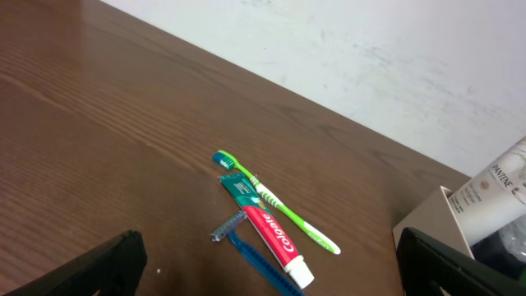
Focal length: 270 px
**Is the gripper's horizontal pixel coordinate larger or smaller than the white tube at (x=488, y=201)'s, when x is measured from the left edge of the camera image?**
smaller

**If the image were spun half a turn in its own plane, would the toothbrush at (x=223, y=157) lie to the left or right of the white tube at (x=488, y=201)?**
right

